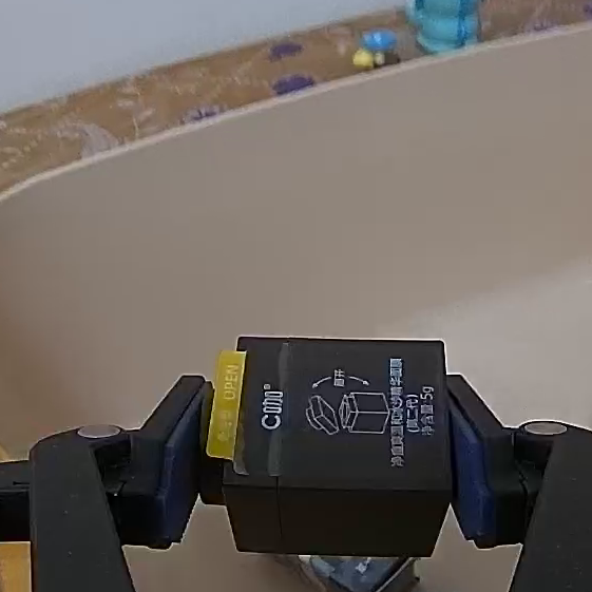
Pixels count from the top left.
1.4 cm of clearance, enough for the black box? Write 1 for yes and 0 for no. 0
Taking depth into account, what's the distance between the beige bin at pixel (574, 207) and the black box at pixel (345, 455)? 21.5 cm
